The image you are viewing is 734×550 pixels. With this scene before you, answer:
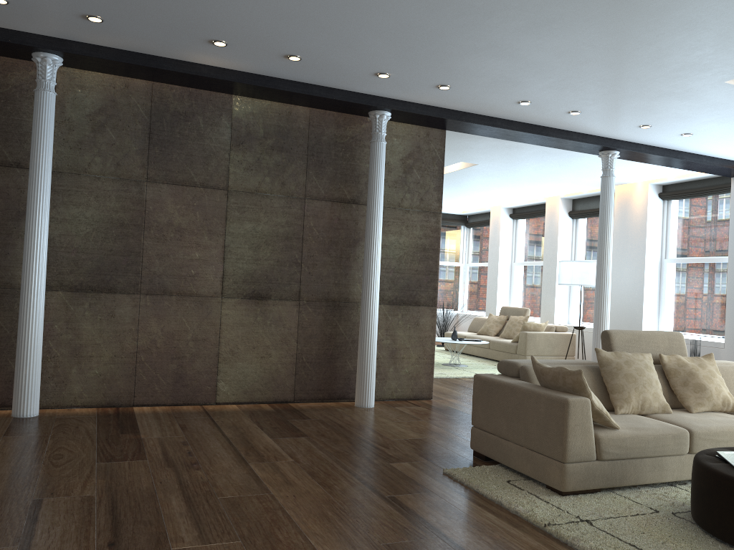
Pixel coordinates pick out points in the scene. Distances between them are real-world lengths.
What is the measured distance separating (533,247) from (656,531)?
10.1 m

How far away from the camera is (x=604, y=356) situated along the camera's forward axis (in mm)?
4534

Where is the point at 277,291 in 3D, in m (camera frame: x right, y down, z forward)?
(-0.87, 0.16, 6.13)

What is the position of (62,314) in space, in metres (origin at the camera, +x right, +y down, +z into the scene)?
(-2.58, 0.33, 5.40)

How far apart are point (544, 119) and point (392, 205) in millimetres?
1809

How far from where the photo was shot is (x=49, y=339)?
17.6ft

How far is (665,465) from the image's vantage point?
3962 mm

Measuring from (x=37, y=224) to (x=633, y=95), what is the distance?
5.17 meters

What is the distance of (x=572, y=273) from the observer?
375 inches

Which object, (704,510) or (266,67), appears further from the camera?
(266,67)

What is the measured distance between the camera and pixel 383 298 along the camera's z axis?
6.57m

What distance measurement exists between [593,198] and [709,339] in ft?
10.9

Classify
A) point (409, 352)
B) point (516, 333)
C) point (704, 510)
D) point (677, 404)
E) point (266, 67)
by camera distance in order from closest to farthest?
point (704, 510) < point (677, 404) < point (266, 67) < point (409, 352) < point (516, 333)

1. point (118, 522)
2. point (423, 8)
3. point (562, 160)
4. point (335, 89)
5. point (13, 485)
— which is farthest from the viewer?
point (562, 160)

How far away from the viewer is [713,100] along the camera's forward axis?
224 inches

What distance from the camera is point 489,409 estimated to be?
4360mm

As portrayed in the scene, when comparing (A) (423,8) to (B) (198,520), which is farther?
(A) (423,8)

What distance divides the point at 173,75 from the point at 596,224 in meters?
8.26

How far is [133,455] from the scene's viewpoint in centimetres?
411

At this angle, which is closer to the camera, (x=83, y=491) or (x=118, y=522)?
(x=118, y=522)

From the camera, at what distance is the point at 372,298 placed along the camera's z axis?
20.3ft

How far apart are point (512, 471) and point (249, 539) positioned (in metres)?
1.94

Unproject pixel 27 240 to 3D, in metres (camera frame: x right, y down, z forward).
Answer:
(-2.69, -0.27, 5.04)
